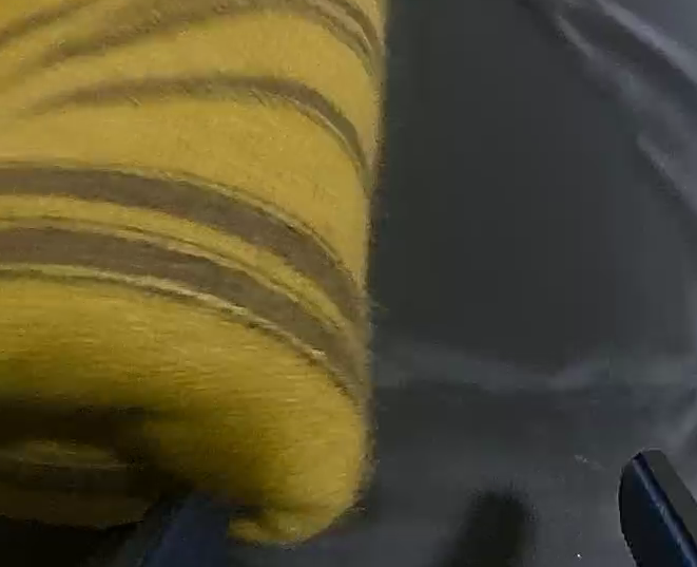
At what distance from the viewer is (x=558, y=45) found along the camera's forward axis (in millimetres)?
223

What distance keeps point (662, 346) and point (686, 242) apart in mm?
39

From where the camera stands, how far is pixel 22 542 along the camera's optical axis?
15.6 cm

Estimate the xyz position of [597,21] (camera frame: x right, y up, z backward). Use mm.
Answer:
(97, 105, -228)

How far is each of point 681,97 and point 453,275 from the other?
0.115 metres

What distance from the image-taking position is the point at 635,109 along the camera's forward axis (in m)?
0.205

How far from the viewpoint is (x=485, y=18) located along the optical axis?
0.234m

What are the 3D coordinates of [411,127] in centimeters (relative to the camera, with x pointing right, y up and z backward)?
(2.1, 5.2, -20.9)

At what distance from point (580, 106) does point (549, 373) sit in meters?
0.102

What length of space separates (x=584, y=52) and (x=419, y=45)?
0.063 meters

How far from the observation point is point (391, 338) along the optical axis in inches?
6.67

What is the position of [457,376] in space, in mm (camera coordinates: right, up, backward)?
(27, -24, -162)

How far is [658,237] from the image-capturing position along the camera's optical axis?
0.178m

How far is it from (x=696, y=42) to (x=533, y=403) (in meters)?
0.169

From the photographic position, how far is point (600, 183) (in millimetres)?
190

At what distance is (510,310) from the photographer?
170 millimetres

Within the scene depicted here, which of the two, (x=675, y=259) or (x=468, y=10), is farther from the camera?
(x=468, y=10)

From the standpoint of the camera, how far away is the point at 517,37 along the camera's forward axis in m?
0.227

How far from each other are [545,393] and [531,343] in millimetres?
14
